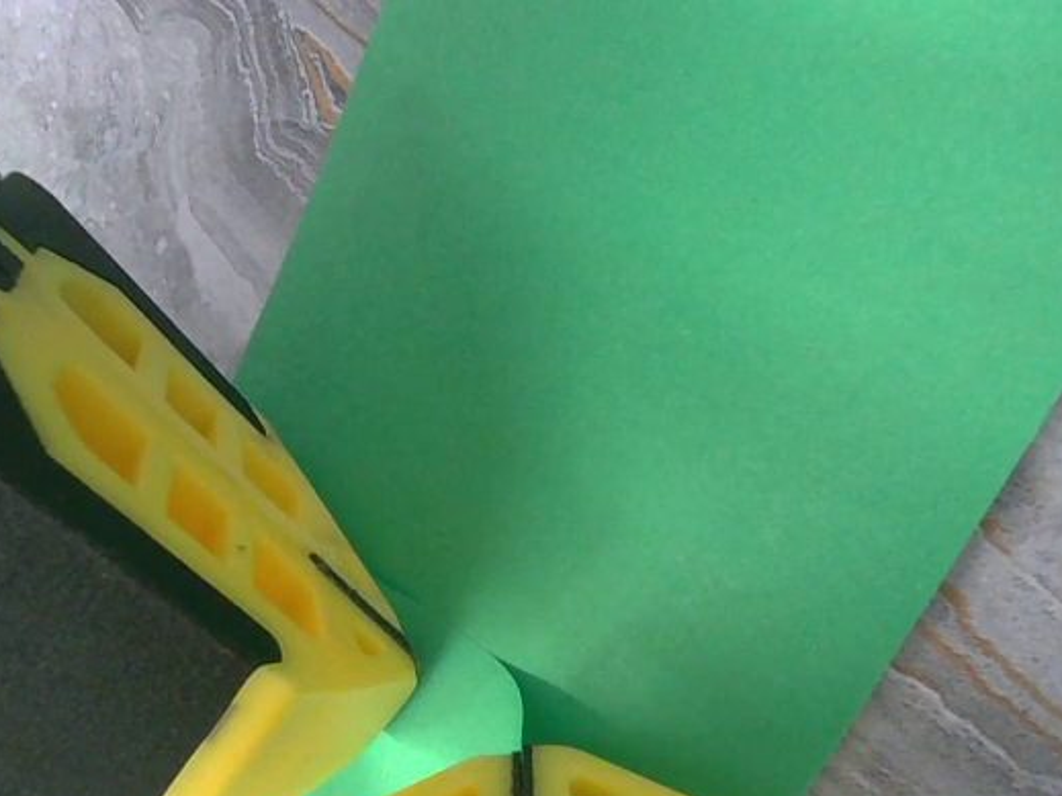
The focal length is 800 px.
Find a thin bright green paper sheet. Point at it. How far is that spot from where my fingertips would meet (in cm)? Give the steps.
Where the fingertips would meet: pixel (523, 794), depth ≈ 9.3 cm
Thin bright green paper sheet: pixel (678, 318), depth ≈ 9.0 cm
Ahead = object depth - fingertip depth = 9.0 - 9.3 = -0.3 cm
Right of the fingertips ≈ 1.7 cm
Down from the fingertips ≈ -5.5 cm
Straight-line distance = √(ahead² + right² + down²) = √((-0.3)² + 1.7² + (-5.5)²) = 5.8 cm
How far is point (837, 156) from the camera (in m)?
0.082
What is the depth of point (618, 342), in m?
0.093
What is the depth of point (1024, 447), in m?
0.076
